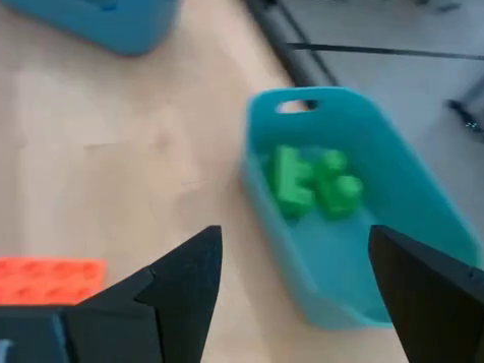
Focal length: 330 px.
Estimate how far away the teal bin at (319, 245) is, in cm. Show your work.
Actual size ≈ 15.1 cm
Edge pixels: (271, 245), (412, 152)
Apparent size = √((412 - 271)² + (245 - 152)²) = 169 px
Distance from the camera = focal length × actual size / apparent size = 330 × 15.1 / 169 = 29.5 cm
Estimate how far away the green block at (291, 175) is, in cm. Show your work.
Actual size ≈ 6.6 cm
Edge pixels: (290, 146), (293, 216)
Apparent size = √((293 - 290)² + (216 - 146)²) = 70 px
Distance from the camera = focal length × actual size / apparent size = 330 × 6.6 / 70 = 31.1 cm
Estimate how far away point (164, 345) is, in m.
0.061
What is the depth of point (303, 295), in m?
0.238
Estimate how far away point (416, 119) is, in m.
2.011
